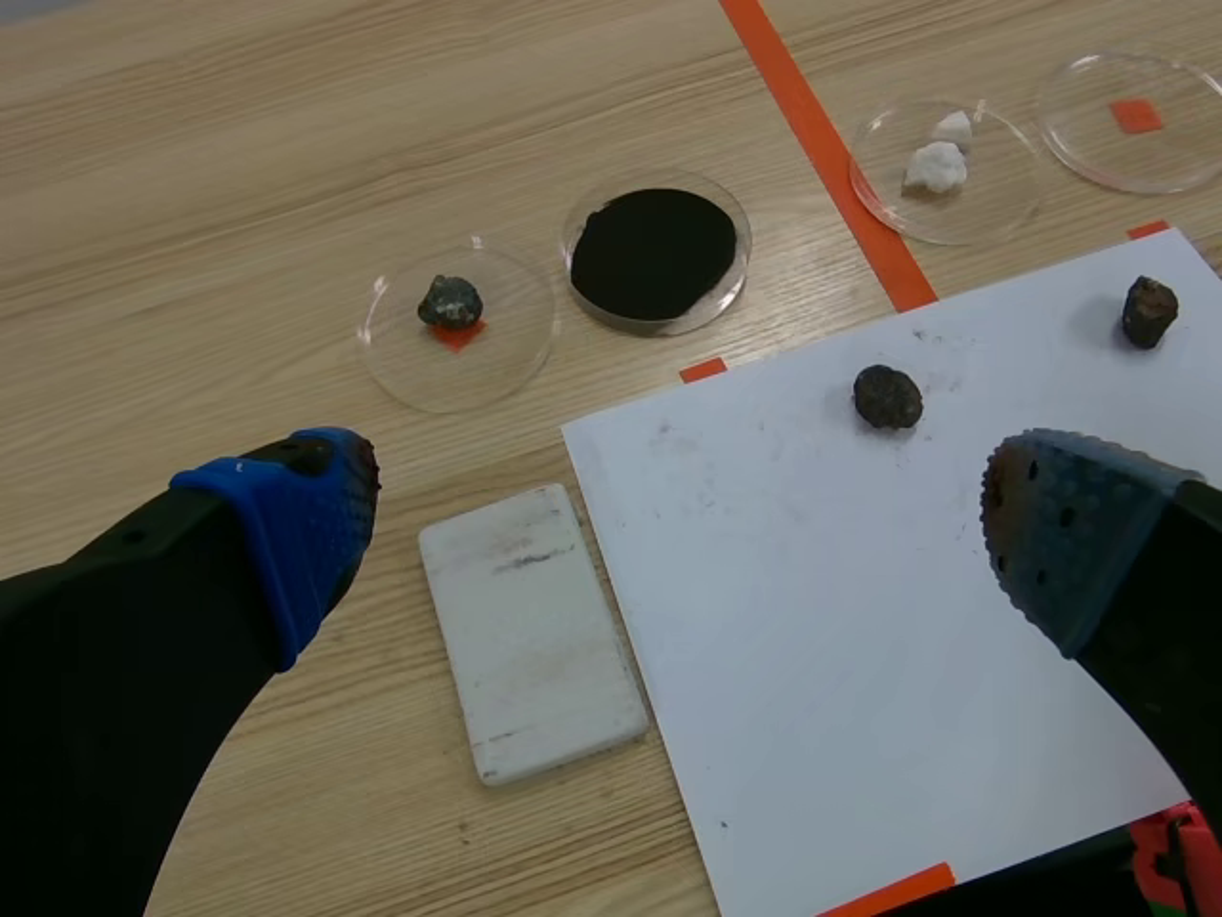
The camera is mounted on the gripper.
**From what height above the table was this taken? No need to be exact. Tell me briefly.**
The lens's height over the table is 0.29 metres.

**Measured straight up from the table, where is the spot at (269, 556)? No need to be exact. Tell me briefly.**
Measured up from the table, the spot at (269, 556) is at 0.21 metres.

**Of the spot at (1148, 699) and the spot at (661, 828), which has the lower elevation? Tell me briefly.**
The one that's lower is the spot at (661, 828).

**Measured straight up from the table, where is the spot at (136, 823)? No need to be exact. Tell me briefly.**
The spot at (136, 823) is 0.22 metres above the table.

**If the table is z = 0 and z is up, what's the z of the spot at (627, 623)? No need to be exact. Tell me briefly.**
Relative to the table, the height of the spot at (627, 623) is 0.00 metres.

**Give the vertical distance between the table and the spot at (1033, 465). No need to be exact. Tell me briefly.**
The spot at (1033, 465) is 0.20 metres above the table.

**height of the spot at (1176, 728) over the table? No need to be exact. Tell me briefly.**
Measured up from the table, the spot at (1176, 728) is at 0.20 metres.

